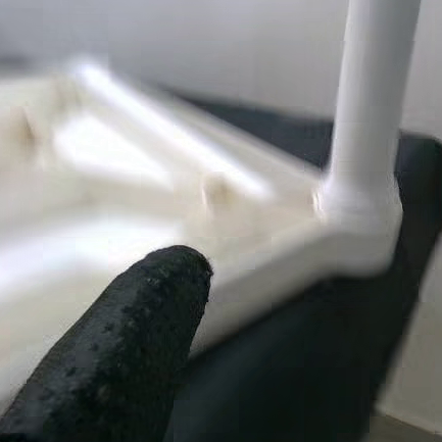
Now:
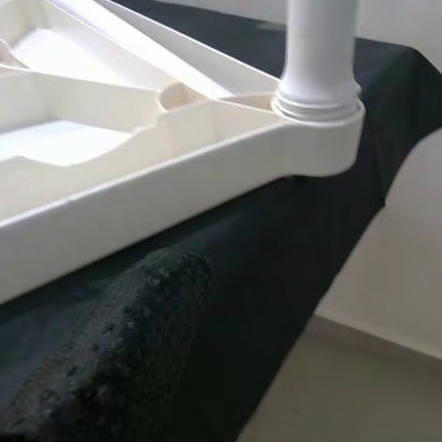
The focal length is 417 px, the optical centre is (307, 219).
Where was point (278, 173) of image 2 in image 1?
[320, 277]
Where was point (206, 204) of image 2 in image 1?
[250, 312]
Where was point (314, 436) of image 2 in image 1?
out of view
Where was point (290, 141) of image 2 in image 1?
[334, 245]
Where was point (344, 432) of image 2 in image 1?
out of view
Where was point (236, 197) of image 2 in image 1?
[279, 303]
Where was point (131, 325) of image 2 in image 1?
on the gripper
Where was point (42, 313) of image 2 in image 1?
out of view
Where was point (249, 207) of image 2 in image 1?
[294, 316]
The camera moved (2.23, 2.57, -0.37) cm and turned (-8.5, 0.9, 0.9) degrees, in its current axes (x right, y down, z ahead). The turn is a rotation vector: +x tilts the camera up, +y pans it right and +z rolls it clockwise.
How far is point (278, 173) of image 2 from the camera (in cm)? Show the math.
Same point in image 1: (320, 277)
Lens distortion: small
Corrected for the turn = (320, 277) rotated by (8.5, -0.9, -0.9) degrees = (314, 215)
Parallax in y = 215 − 173 = 42 px
Pixels from centre = 215 − 219 = -4 px
Depth = (focal length × move down − pixels from centre × move ahead) / parallax = (417 × 2.57 − (-4) × (-0.37)) / 42 = (1071.69 − 1.48) / 42 = 1070.21 / 42 = 25.5 cm
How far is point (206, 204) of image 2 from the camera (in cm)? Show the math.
Same point in image 1: (250, 312)
Lens distortion: small
Corrected for the turn = (250, 312) rotated by (8.5, -0.9, -0.9) degrees = (246, 250)
Parallax in y = 250 − 204 = 46 px
Pixels from centre = 250 − 219 = 31 px
Depth = (focal length × move down − pixels from centre × move ahead) / parallax = (417 × 2.57 − 31 × (-0.37)) / 46 = (1071.69 − (-11.47)) / 46 = 1083.16 / 46 = 23.5 cm
